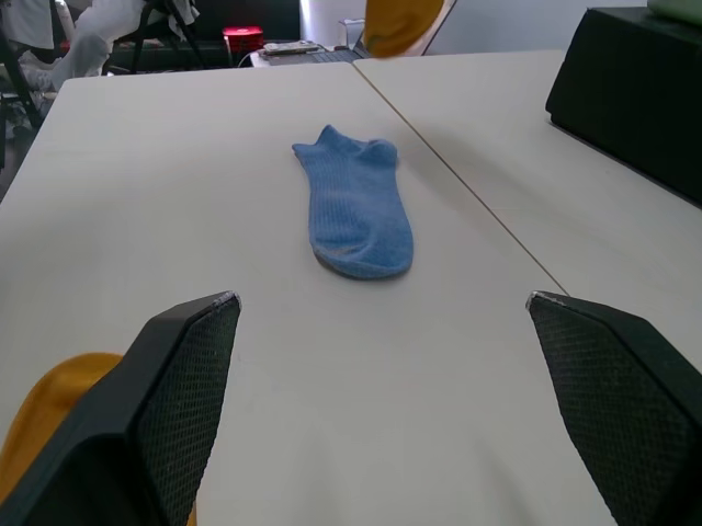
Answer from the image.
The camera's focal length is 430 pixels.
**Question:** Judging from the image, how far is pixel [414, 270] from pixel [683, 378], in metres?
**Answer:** 0.238

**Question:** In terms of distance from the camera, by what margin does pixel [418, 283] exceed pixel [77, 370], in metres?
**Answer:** 0.077

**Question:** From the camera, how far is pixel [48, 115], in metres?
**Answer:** 0.474

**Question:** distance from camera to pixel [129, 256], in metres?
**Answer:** 0.300

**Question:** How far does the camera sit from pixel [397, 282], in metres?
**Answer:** 0.290

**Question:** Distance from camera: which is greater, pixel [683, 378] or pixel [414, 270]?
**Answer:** pixel [414, 270]

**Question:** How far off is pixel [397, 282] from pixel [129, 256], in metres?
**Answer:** 0.187

